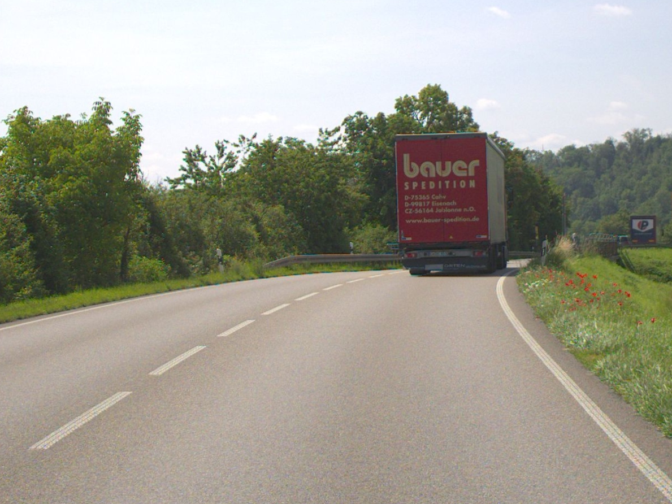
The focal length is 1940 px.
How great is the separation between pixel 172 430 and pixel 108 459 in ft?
5.43

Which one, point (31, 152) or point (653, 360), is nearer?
point (653, 360)

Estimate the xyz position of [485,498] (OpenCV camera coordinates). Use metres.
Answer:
(0.80, 1.32, 10.41)

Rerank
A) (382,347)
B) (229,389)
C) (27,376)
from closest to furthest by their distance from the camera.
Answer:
(229,389), (27,376), (382,347)

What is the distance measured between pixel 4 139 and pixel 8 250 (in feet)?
42.3

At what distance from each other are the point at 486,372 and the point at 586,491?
26.2ft

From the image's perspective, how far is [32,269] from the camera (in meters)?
43.4

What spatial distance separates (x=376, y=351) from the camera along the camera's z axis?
2155 centimetres

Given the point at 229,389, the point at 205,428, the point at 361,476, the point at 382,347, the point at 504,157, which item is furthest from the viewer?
the point at 504,157

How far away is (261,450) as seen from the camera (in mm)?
12524

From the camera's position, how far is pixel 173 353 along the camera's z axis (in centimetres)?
2099

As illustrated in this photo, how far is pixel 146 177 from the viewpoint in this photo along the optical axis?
56.8 m

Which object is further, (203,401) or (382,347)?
(382,347)

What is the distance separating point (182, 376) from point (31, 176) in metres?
30.9

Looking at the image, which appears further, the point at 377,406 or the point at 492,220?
the point at 492,220

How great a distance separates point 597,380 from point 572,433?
440 cm

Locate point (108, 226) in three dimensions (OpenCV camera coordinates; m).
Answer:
(-6.17, -0.68, 52.59)

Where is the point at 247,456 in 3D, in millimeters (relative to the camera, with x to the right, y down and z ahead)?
(-552, 1274, 12156)

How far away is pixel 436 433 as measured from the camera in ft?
44.0

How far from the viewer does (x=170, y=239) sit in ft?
207

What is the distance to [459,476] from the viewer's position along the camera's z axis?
11.2m

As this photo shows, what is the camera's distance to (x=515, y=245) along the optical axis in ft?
209

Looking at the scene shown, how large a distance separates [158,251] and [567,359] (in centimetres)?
4223
